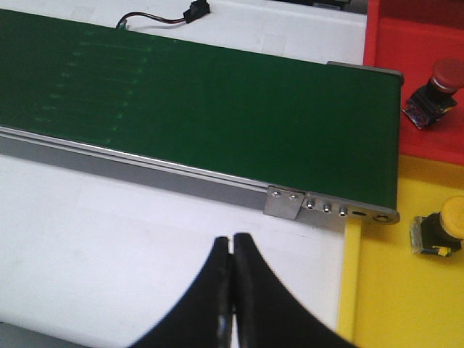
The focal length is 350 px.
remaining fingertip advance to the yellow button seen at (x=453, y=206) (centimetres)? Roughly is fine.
16
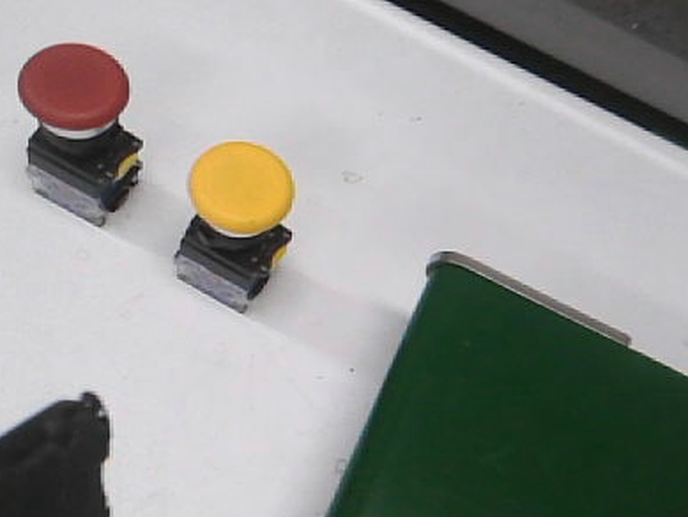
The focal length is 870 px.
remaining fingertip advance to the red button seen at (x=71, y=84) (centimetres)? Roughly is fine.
22
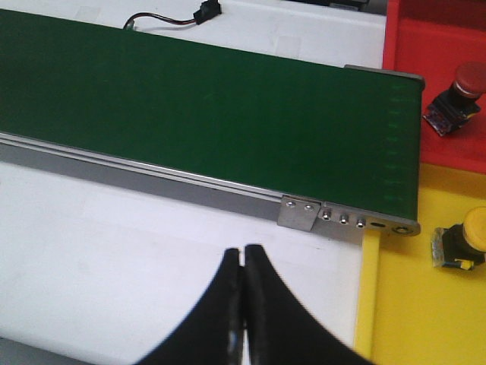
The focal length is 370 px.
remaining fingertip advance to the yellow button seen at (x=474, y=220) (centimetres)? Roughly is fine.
16
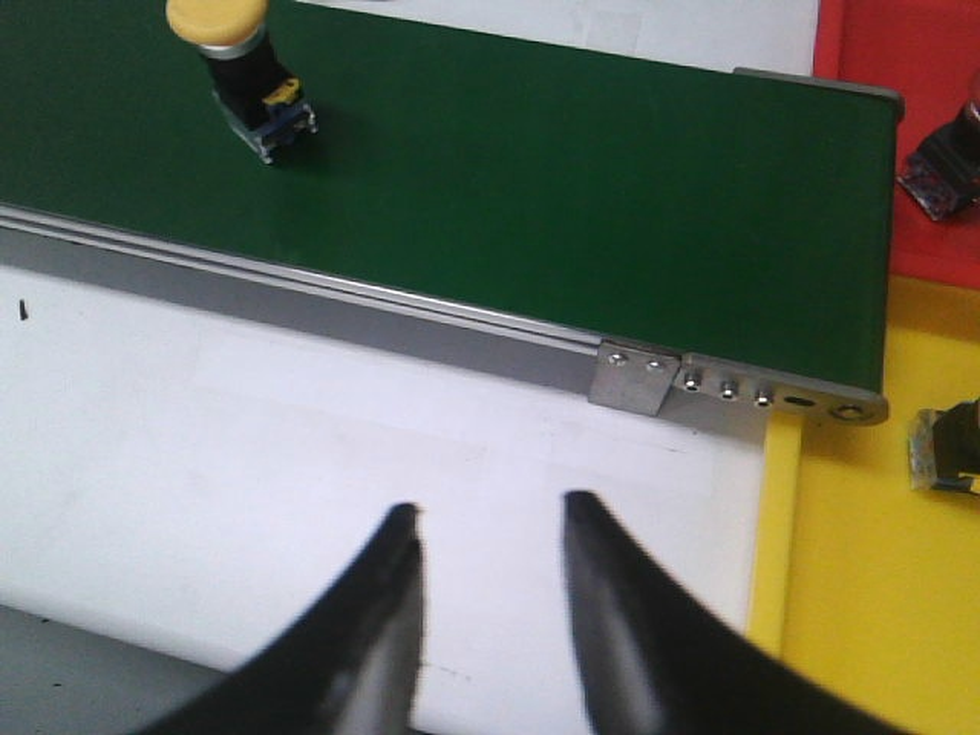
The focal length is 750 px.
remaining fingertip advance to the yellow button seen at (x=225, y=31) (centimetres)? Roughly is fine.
20
